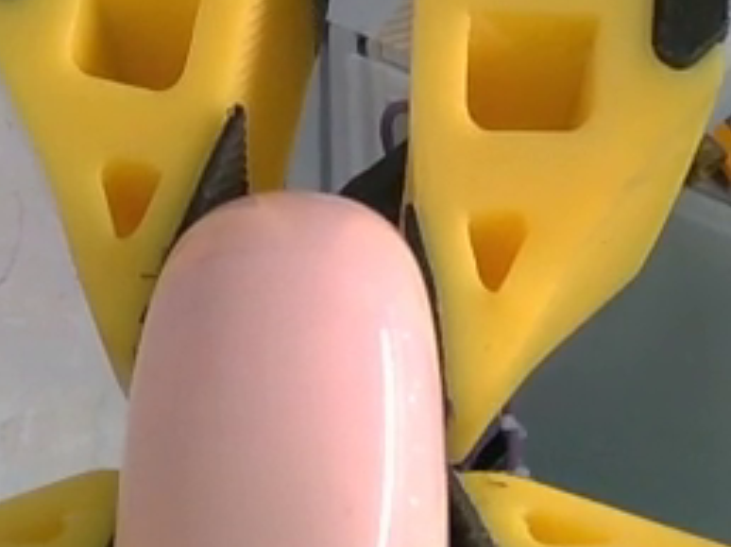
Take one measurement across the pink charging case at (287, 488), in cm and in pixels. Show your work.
True size ≈ 2.0 cm
Edge pixels: (120, 488), (446, 488)
Size in the image = 446 - 120 = 326 px
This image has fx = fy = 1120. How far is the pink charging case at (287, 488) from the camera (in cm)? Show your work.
Depth = focal length * true size / size in the image = 1120 * 2.0 / 326 = 6.9 cm
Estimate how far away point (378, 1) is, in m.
0.776
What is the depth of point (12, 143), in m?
0.562
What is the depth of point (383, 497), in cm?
6.3
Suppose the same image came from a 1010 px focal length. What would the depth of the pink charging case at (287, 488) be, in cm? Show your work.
Depth = focal length * true size / size in the image = 1010 * 2.0 / 326 = 6.2 cm
